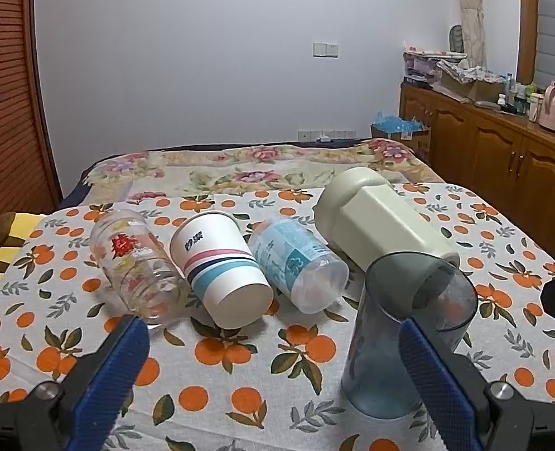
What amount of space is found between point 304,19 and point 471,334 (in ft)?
7.169

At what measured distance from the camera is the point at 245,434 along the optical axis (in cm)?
19.2

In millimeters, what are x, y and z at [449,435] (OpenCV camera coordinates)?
(44, 54, 67)

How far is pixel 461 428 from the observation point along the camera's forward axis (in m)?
0.063

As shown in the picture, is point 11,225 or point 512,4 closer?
point 11,225

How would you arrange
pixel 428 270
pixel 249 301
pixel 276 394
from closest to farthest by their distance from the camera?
pixel 428 270, pixel 276 394, pixel 249 301

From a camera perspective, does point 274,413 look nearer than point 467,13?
Yes

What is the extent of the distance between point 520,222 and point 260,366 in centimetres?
160.5

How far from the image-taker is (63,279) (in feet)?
1.024

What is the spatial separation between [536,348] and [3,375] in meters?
0.475

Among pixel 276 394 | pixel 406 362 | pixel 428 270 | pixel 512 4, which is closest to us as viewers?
pixel 406 362

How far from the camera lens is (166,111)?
207.3 centimetres

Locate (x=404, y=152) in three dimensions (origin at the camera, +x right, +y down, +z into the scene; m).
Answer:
(0.553, -0.318, 1.406)

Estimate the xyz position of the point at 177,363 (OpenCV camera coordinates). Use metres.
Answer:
(-0.076, 0.105, 0.239)

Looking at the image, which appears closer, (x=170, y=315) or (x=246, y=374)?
(x=246, y=374)

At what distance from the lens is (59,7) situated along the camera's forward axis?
1528 mm

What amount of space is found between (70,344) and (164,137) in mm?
2120

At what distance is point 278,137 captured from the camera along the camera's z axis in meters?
2.318

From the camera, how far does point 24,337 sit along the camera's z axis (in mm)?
238

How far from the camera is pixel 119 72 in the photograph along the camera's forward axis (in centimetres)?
187.1

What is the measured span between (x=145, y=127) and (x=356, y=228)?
2126mm

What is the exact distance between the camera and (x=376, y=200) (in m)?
0.305

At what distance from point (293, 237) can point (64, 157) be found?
2378 mm
